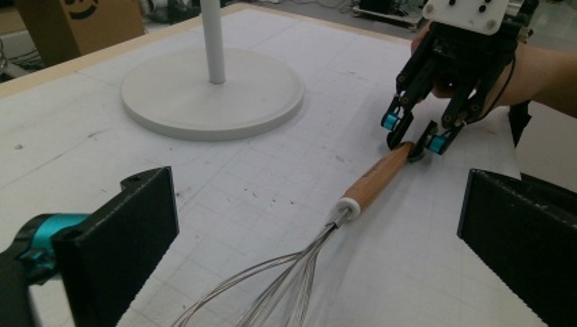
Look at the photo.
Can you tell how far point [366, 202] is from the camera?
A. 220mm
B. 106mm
A.
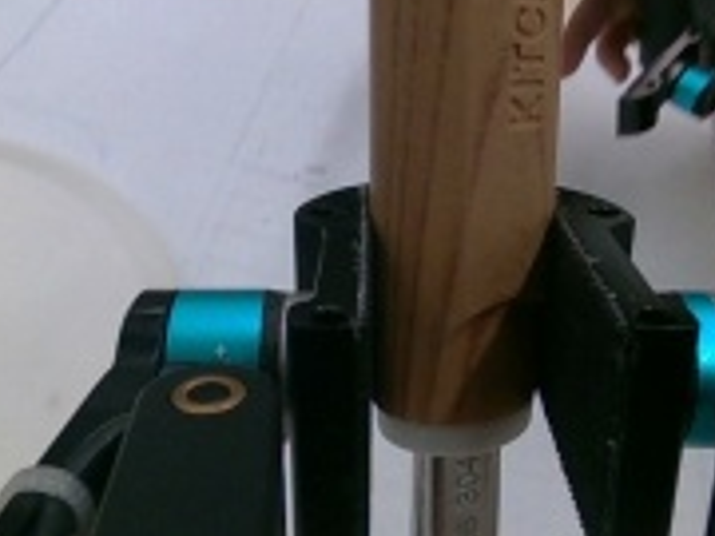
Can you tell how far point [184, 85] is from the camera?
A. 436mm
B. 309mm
A.
